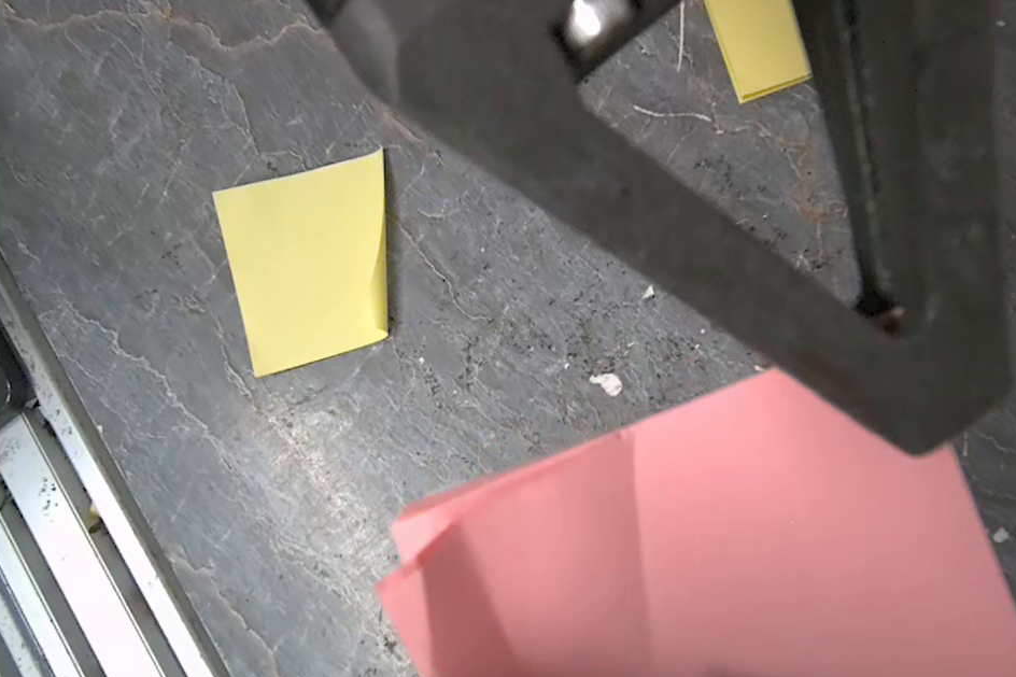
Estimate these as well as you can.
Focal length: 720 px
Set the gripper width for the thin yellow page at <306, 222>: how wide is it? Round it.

7 cm

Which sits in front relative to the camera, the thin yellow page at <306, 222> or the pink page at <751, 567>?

the pink page

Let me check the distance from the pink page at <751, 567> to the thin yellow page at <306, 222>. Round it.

26 cm

